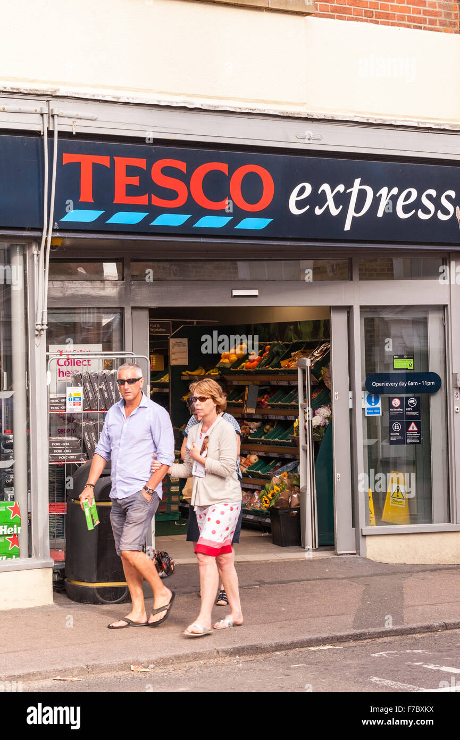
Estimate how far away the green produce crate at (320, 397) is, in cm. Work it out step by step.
Opposite edges: (326, 386), (313, 410)
Real size ≈ 33.2 cm
Size in the image = sqrt((326 - 313)^2 + (410 - 386)^2) = 27 px
Focal length ≈ 870 px
Distance from the camera = focal length * real size / size in the image = 870 * 33.2 / 27 = 1069.8 cm
